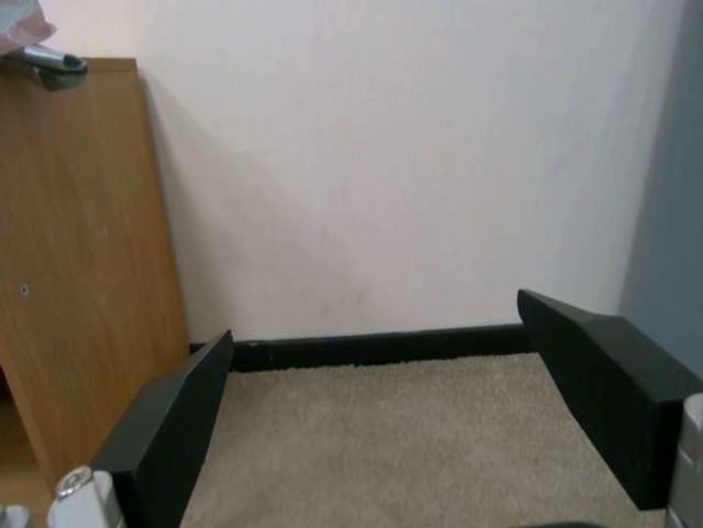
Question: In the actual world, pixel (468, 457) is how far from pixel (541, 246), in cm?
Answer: 31.4 cm

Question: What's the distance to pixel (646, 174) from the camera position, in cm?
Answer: 60.3 cm

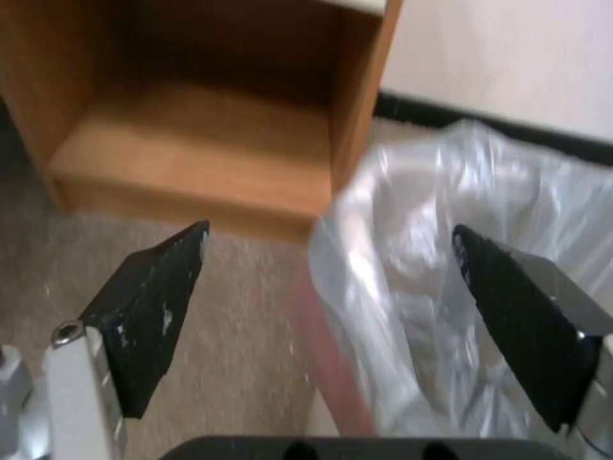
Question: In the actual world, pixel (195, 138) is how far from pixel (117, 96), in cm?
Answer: 13.3 cm

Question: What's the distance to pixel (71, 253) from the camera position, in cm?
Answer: 39.8 cm

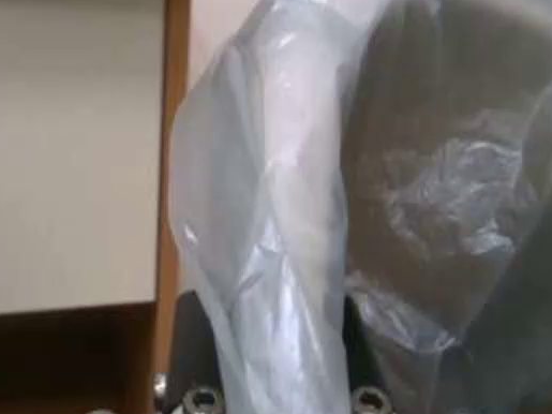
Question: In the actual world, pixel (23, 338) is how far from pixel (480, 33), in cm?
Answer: 59.1 cm

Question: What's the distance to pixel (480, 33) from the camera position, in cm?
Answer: 13.1 cm

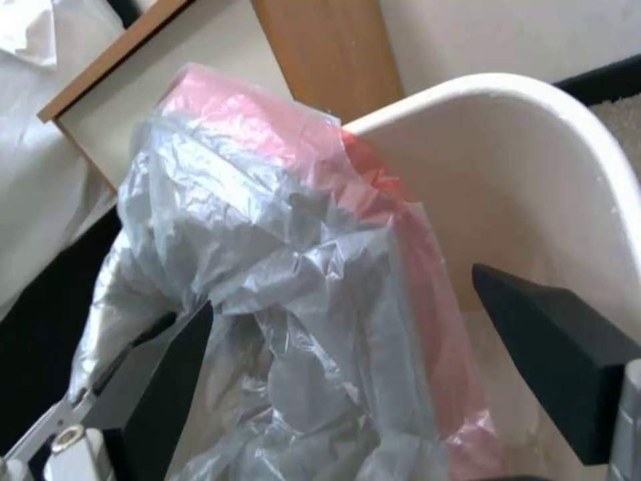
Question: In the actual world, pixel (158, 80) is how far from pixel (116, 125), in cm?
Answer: 11.4 cm

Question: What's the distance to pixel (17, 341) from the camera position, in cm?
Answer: 45.5 cm

